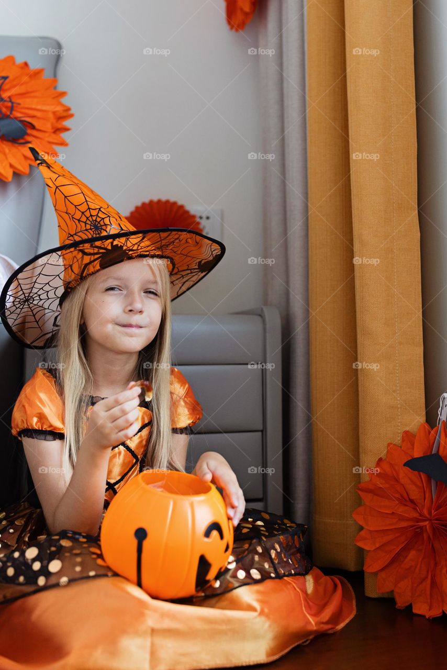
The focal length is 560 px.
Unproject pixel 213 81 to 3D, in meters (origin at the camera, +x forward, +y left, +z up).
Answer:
(1.63, 0.03, 0.74)

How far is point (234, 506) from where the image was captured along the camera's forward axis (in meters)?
0.84

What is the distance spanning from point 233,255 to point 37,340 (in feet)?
2.23

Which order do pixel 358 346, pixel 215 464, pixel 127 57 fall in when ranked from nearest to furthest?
pixel 215 464
pixel 358 346
pixel 127 57

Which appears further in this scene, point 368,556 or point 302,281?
point 302,281

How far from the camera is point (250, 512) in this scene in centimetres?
103

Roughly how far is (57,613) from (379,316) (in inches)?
28.1

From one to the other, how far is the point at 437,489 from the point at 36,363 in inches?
31.9

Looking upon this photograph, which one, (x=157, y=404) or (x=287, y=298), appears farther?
(x=287, y=298)

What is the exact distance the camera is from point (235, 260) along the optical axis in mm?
1622

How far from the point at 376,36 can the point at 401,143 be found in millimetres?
208

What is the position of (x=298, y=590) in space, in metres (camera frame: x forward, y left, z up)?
(0.81, -0.11, -0.37)

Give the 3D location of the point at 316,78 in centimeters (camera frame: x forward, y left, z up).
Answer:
(118, -20, 54)

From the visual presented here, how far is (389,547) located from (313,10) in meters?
1.07

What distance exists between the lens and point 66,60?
158cm

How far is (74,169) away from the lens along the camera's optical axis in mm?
1560

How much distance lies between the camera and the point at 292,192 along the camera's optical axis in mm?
1367

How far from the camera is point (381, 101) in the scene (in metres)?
1.05

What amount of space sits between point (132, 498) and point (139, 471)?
300 mm

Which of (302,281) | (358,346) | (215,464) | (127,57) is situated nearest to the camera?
(215,464)

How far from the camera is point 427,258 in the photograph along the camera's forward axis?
3.66ft

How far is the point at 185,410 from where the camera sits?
1.10 metres

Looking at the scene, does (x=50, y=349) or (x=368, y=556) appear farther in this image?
(x=50, y=349)
